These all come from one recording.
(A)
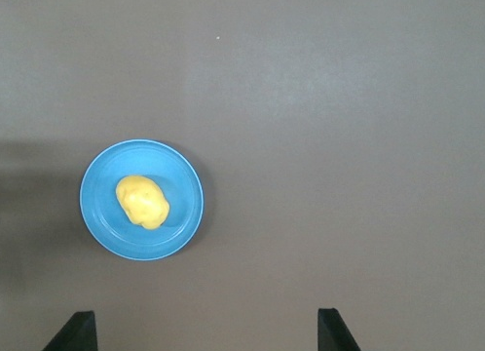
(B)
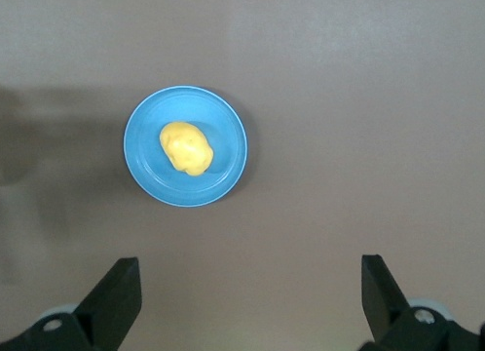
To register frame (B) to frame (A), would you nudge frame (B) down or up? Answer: down
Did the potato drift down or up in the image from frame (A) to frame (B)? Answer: up
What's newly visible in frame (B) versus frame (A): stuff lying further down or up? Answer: down
